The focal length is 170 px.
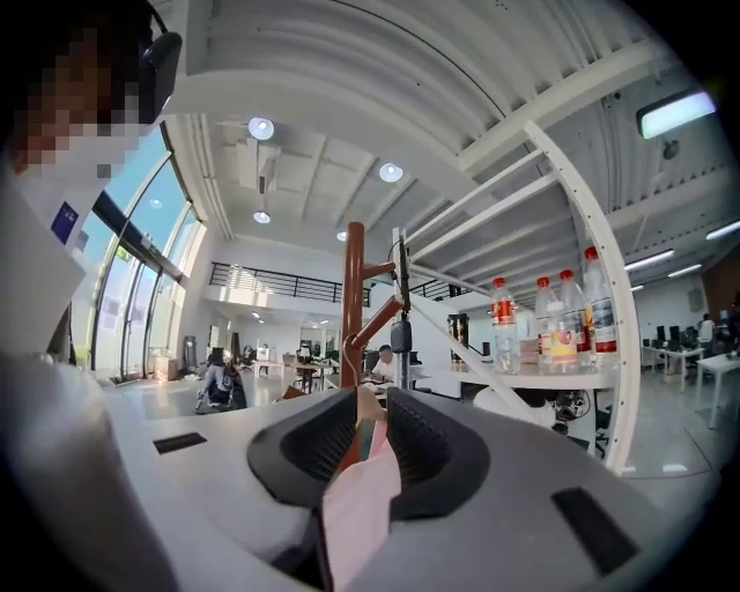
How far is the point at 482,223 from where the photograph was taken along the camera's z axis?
44.2 centimetres

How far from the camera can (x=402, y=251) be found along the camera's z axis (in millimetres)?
658

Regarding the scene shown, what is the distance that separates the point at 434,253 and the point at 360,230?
43.9 centimetres

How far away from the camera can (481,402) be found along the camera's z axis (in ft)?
2.472

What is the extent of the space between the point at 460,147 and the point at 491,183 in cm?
116.5

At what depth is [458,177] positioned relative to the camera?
107.6 cm

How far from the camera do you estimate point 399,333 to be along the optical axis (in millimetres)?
557

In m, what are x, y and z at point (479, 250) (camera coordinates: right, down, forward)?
(0.420, -0.189, 0.600)

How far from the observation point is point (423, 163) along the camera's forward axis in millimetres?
992

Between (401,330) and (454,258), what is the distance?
0.387 meters

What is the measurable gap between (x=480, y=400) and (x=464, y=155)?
167.9cm

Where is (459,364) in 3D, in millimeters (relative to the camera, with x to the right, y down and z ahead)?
(326, 238, 577)

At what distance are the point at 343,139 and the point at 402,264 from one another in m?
0.894

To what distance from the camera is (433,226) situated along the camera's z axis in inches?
21.40

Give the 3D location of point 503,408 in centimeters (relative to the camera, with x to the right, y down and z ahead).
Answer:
(63.5, 52.1, 63.6)

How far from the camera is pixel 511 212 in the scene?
1.263 feet

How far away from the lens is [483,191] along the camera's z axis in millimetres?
385

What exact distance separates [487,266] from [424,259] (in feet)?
1.056
